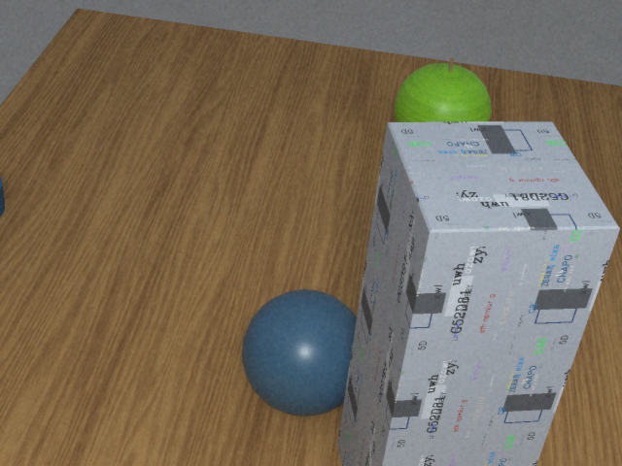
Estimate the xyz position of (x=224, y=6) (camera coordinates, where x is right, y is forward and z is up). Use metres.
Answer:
(-0.250, 2.804, 0.653)

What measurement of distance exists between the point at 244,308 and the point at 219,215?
9.4cm

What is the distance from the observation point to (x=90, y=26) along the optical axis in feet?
2.828

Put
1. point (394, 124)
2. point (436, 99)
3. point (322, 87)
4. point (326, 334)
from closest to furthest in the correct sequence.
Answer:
1. point (394, 124)
2. point (326, 334)
3. point (436, 99)
4. point (322, 87)

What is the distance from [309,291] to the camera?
0.510 metres

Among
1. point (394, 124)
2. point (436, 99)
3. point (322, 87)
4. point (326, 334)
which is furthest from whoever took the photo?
point (322, 87)

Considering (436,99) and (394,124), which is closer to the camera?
(394,124)

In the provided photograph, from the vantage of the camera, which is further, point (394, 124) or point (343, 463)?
point (343, 463)

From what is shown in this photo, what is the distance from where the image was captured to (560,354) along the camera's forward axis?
1.262ft

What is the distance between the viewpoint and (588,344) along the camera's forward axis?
1.936 feet

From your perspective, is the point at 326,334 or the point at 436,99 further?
the point at 436,99

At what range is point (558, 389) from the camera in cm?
39.8

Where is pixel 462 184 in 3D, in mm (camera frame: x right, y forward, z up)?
(56, 360, 18)

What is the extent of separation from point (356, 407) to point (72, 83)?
0.435 m

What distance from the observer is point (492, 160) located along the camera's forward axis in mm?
374

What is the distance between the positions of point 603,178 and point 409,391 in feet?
1.347

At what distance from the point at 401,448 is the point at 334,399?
3.65 inches

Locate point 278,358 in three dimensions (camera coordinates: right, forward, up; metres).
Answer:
(-0.016, 0.485, -0.063)

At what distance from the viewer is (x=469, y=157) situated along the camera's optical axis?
1.229 feet

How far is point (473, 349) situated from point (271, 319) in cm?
14.5

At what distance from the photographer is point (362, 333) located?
1.465 feet

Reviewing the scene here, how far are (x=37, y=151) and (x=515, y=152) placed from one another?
0.425 m

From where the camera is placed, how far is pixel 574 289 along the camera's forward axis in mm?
363
